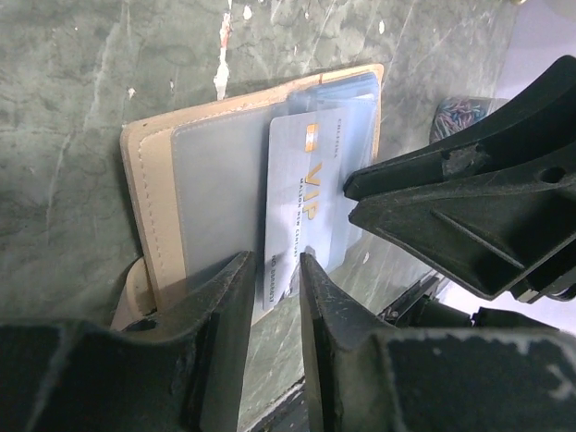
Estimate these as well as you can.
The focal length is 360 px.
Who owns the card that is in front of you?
Can't tell from the photo.

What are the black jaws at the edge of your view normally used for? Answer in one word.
Gripping

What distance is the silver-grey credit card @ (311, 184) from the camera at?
About 16.1 cm.

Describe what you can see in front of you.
A silver-grey card with gold 'VIP' lettering rests with some bluish, card-like pieces on a flat grey item with tan edges. It sits on a worn, dark grey surface, with black gripper parts reaching in from the bottom and the right. A small patterned object is partly visible behind the gripper on the right.

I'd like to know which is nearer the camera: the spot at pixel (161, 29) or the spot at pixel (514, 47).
The spot at pixel (161, 29), I think.

